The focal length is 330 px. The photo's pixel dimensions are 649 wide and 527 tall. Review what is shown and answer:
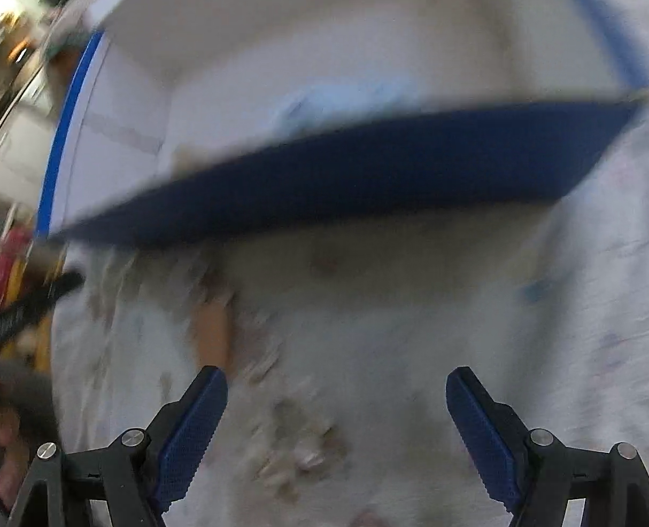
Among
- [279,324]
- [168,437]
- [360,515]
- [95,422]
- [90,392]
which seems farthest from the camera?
[90,392]

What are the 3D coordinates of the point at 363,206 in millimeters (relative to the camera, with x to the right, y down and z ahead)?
(18, -27, 151)

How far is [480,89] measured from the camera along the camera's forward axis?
0.549 ft

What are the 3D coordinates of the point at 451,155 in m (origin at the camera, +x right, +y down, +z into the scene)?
(0.038, -0.033, 0.090)

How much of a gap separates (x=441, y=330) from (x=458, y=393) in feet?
0.185

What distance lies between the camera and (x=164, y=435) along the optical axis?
7.0cm

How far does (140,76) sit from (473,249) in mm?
345

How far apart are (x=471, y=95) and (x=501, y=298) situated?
125 millimetres

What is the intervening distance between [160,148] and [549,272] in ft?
1.125

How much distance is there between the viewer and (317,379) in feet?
0.540

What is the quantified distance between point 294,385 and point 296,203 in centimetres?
9.6

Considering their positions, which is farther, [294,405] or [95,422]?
[95,422]

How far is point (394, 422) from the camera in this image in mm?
140

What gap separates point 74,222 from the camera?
133mm

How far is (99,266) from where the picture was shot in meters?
0.289

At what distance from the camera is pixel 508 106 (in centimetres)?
5.8

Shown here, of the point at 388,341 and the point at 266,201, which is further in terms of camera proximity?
the point at 388,341

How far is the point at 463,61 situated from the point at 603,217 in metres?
0.131

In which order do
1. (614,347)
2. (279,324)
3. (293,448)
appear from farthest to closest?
(279,324) > (293,448) > (614,347)

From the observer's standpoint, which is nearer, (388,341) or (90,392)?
(388,341)

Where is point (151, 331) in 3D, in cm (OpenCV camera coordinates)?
(-13.8, 5.1, 23.0)

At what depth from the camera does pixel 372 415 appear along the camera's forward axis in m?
0.146

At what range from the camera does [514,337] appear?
0.430 ft
